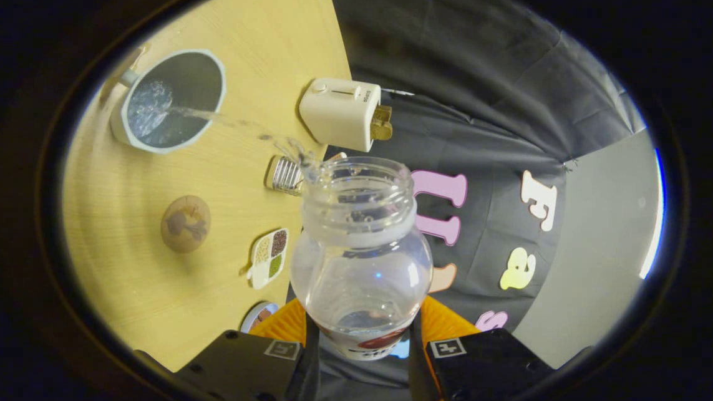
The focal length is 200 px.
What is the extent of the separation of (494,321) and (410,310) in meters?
1.135

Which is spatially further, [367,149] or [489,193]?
[489,193]

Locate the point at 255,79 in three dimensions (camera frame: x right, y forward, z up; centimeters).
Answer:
(-17.1, 25.1, 23.3)

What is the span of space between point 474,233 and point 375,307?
0.862m

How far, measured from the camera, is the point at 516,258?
2.418ft

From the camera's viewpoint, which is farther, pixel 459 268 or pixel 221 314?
pixel 459 268

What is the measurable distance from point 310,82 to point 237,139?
266 mm

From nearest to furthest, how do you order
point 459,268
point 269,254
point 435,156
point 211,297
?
point 211,297 < point 269,254 < point 459,268 < point 435,156

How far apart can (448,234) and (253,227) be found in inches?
28.26

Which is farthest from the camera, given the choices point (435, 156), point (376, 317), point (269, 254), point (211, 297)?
point (435, 156)

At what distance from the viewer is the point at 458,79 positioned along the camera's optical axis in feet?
2.072

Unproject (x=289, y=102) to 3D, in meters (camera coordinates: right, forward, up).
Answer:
(-0.143, 0.372, 0.239)

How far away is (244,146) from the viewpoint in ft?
0.978

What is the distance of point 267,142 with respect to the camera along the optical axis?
0.356 meters

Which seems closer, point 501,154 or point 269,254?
point 269,254

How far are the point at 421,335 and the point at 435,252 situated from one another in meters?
0.766

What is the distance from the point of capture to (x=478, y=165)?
0.818 meters

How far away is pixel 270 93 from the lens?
30.5 centimetres

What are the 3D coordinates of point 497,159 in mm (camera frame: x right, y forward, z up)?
(686, 816, 241)

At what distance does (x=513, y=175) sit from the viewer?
2.622 ft

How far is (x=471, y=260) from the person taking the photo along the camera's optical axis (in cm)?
75.1

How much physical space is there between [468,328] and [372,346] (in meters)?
0.054

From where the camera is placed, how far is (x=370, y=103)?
0.390 m
